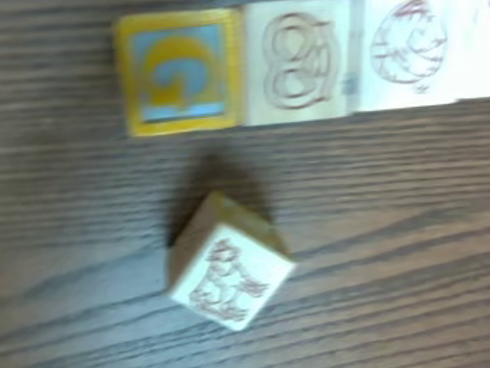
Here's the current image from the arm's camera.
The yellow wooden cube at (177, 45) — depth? 113 millimetres
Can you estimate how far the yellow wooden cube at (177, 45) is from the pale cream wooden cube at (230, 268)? 65 millimetres
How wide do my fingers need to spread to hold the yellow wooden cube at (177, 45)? 30 millimetres
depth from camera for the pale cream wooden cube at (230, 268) 140 millimetres
